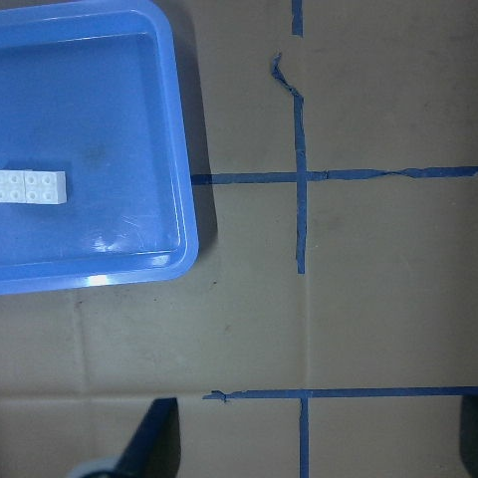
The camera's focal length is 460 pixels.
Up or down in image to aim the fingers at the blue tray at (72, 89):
up
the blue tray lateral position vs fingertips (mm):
left: 222
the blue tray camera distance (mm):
455
